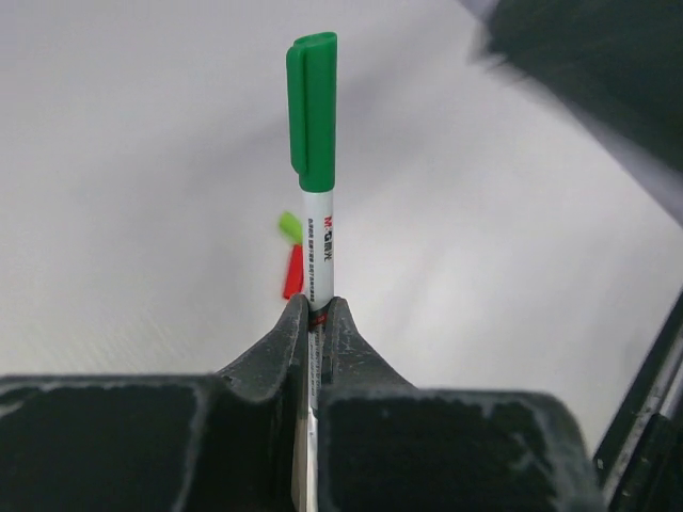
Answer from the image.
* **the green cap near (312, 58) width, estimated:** 0.012 m
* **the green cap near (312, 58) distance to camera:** 0.105 m
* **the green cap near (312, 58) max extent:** 0.041 m
